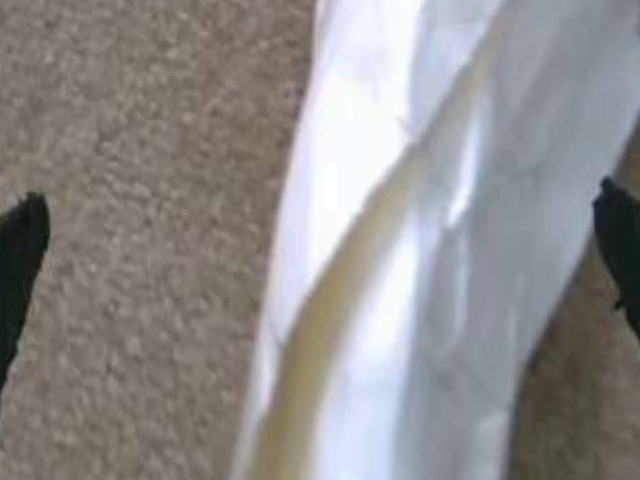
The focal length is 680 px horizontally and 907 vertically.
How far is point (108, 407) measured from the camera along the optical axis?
0.166 meters

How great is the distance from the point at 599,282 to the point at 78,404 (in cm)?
13.5

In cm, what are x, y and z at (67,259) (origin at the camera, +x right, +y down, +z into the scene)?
(-6.6, 0.4, 17.0)

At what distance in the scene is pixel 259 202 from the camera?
0.578ft

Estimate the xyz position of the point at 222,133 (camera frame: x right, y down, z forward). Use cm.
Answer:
(-2.6, -2.1, 17.8)

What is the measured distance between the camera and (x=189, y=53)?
180mm

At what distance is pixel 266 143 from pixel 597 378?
0.096 metres

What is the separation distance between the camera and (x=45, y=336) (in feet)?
0.546

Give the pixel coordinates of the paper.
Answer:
(463, 67)

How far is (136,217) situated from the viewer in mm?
173

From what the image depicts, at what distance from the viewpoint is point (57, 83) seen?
0.175m

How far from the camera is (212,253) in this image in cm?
17.4

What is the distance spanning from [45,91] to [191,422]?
0.077 metres

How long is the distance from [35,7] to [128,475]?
0.097 m

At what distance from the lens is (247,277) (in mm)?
173
